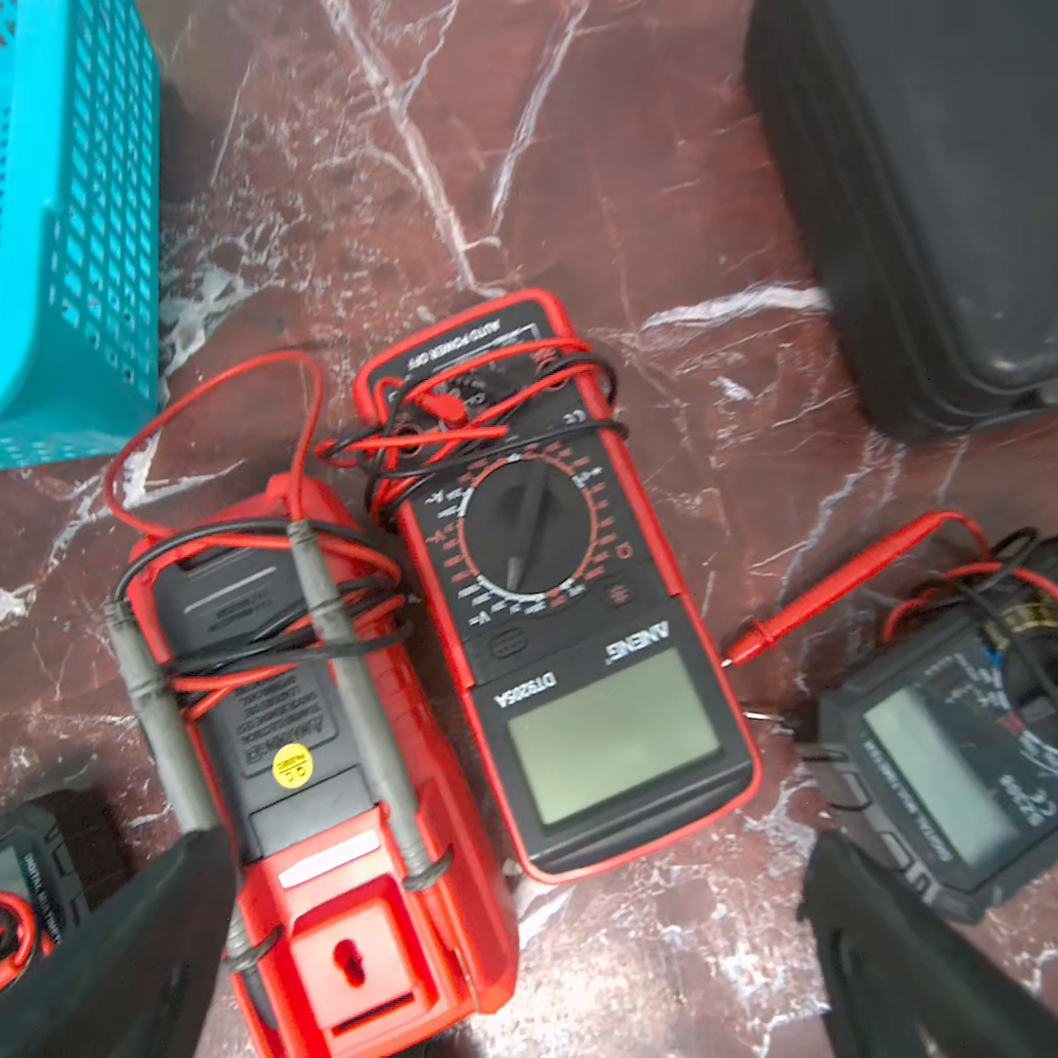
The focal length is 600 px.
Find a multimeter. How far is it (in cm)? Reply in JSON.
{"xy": [614, 740], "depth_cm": 19.5}
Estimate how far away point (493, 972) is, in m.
0.177
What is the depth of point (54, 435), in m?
0.213
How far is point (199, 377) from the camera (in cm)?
26.7
